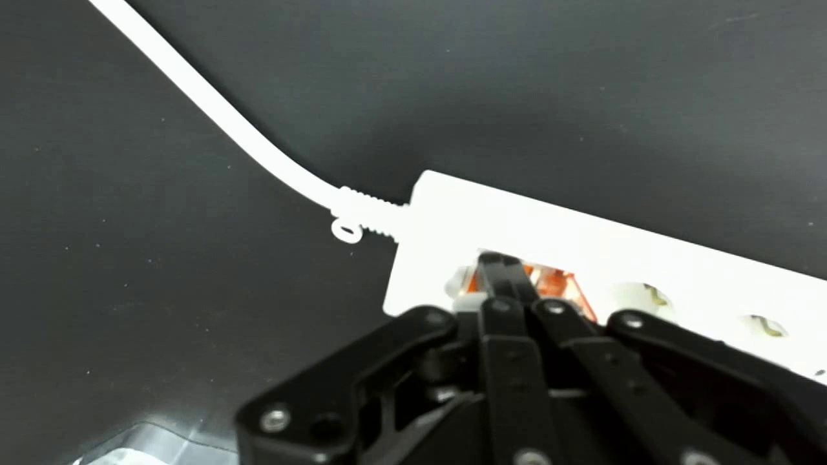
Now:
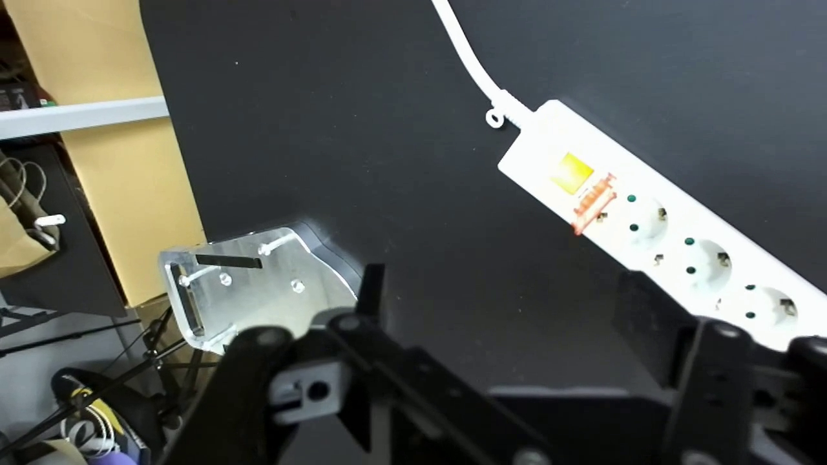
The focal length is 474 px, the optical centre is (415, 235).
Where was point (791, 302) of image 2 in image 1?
out of view
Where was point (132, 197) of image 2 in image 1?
out of view
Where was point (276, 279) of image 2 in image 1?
out of view
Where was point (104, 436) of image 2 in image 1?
out of view
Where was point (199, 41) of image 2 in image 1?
out of view
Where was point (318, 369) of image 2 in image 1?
on the gripper
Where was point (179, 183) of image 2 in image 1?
hidden
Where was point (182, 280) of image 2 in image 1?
out of view
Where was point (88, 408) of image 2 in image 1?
out of view
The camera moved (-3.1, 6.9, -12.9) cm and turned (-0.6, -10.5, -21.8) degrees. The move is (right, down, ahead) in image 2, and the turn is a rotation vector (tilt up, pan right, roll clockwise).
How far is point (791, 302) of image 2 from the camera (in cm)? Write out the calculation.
Same point in image 1: out of view, so can't triangulate
Estimated depth ≈ 28.7 cm
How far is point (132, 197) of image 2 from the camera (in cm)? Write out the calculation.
Same point in image 1: out of view, so can't triangulate
Estimated depth ≈ 109.3 cm
